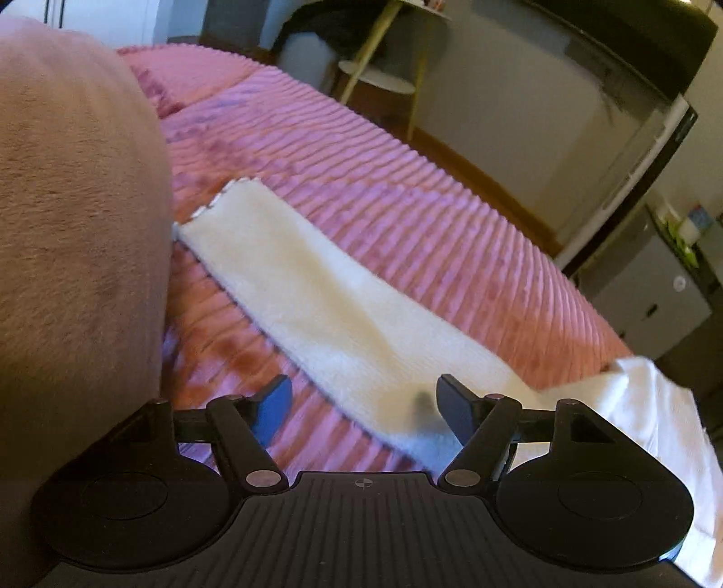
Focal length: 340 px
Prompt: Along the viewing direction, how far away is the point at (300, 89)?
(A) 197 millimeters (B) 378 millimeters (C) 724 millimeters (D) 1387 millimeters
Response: (B) 378 millimeters

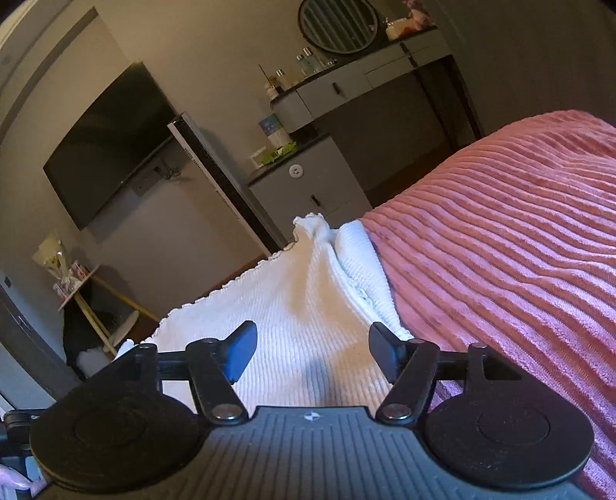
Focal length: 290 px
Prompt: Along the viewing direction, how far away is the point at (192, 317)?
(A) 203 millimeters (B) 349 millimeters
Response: (B) 349 millimeters

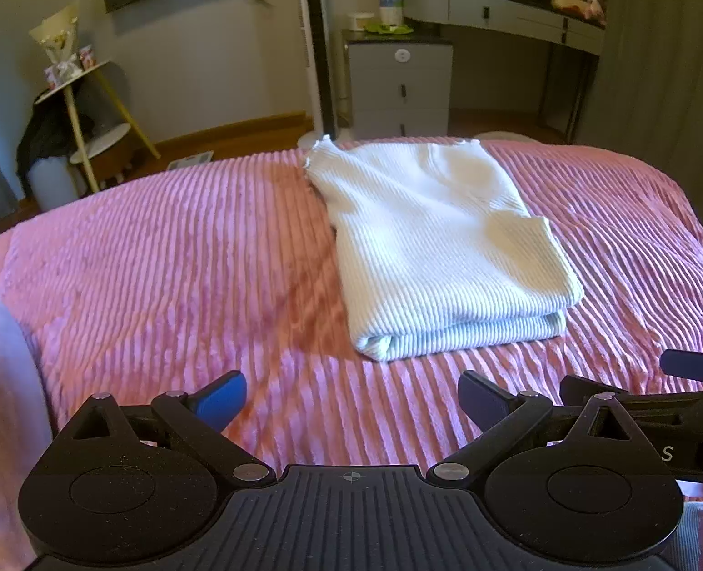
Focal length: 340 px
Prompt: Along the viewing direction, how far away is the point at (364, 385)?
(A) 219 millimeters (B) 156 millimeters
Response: (A) 219 millimeters

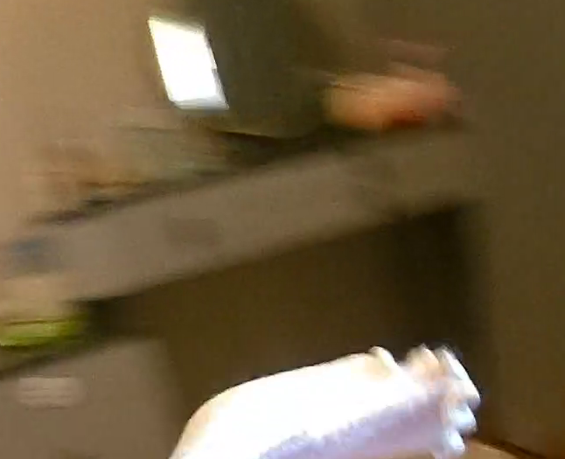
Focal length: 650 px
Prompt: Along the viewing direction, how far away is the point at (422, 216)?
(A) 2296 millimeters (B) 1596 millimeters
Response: (B) 1596 millimeters

